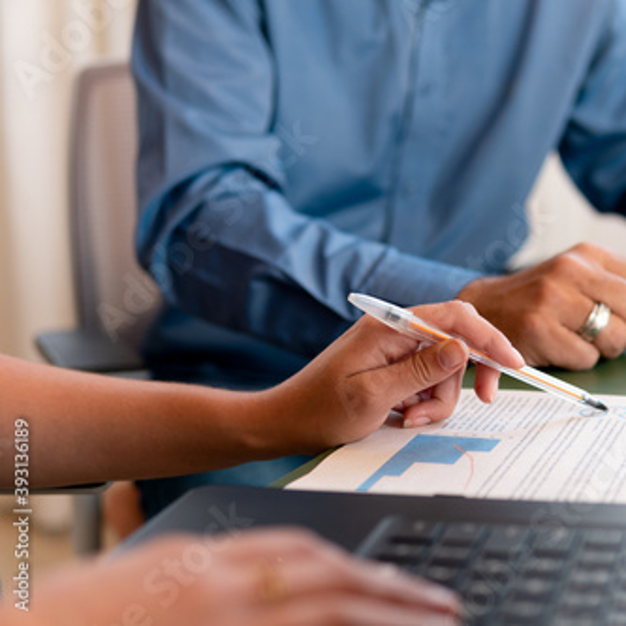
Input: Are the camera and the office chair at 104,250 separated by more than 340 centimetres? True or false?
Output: False
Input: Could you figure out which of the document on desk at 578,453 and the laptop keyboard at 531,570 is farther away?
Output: The document on desk
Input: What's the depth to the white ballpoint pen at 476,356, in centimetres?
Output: 89 centimetres
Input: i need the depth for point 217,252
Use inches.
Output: 46 inches
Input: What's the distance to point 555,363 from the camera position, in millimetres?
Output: 1020 millimetres
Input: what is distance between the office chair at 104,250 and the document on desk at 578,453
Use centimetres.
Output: 87 centimetres
